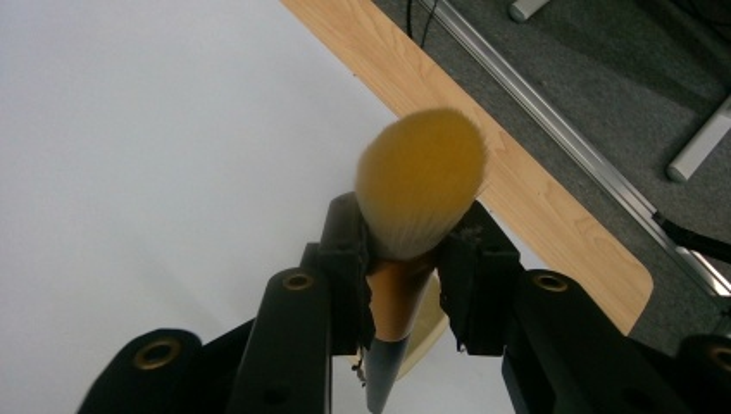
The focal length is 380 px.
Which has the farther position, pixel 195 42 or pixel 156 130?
pixel 195 42

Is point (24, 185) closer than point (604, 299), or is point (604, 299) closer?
point (24, 185)

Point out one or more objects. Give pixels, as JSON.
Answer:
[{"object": "brush", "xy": [419, 185]}]

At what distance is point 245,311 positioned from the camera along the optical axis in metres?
0.321

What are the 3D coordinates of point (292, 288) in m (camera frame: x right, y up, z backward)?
(-0.014, -0.016, -0.071)

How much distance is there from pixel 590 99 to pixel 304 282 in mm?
1476

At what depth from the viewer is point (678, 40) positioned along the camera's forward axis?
1.408m

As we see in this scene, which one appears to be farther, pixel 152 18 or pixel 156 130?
pixel 152 18

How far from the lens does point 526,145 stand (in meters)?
1.191

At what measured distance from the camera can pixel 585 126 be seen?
123.8 cm

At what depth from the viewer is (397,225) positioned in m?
0.081

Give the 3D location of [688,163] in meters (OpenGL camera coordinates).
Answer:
(1.065, 0.143, -1.223)

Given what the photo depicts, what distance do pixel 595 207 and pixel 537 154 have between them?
0.823 feet

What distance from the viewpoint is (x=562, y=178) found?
1185 mm

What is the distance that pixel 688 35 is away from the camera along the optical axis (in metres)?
1.424

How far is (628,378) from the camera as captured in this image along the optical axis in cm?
5.0

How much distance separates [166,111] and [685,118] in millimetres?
1659

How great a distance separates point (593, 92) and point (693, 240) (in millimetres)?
558
